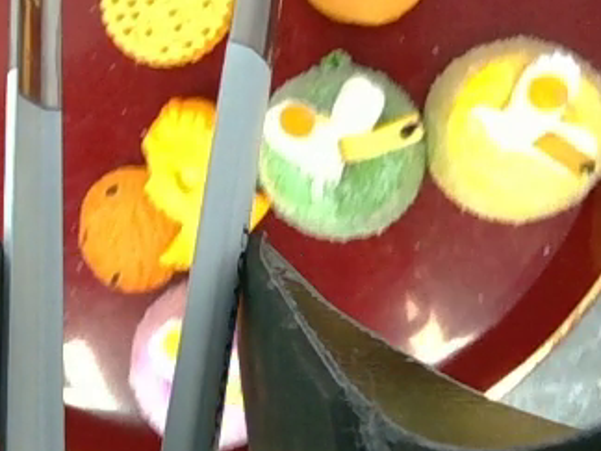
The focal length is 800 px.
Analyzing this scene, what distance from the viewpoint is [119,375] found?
28.5 centimetres

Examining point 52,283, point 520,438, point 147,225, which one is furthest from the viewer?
point 147,225

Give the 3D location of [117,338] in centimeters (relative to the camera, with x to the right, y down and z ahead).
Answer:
(-6.6, 4.1, 28.4)

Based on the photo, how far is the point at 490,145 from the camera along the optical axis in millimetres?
242

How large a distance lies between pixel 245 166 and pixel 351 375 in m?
0.06

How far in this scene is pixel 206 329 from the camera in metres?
0.14

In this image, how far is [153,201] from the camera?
274 mm

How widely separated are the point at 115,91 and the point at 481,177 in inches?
4.97

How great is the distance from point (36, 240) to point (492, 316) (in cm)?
17.4

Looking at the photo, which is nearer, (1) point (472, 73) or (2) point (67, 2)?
(1) point (472, 73)

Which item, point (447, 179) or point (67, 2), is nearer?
point (447, 179)

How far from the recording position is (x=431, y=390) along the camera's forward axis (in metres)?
0.09

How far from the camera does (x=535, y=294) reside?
0.880 ft

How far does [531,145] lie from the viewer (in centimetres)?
24.0

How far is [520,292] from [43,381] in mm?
180

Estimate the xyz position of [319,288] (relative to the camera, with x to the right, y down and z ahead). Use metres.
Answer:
(0.005, 0.021, 0.279)

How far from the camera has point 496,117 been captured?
0.24 metres

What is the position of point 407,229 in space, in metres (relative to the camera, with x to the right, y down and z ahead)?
(0.033, 0.001, 0.275)

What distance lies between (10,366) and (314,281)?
161 millimetres

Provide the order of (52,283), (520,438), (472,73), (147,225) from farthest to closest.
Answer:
(147,225), (472,73), (52,283), (520,438)

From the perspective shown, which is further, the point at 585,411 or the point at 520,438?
the point at 585,411

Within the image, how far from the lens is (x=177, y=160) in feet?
0.85

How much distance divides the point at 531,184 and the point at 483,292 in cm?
4.5
